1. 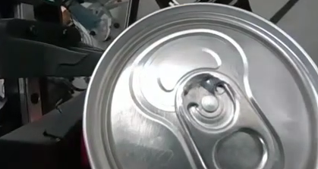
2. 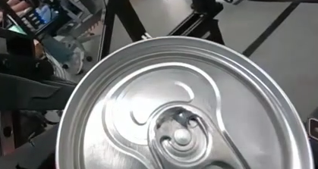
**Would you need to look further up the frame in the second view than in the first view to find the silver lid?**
no

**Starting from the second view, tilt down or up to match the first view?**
down

